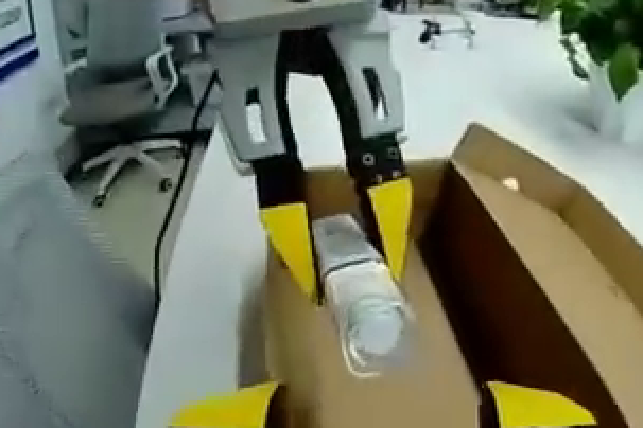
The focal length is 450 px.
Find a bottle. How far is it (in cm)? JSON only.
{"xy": [372, 318], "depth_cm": 14.9}
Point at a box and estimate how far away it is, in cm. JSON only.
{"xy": [529, 287], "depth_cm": 25.6}
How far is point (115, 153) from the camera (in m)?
2.078
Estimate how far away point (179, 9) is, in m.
2.145
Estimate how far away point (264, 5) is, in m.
0.167
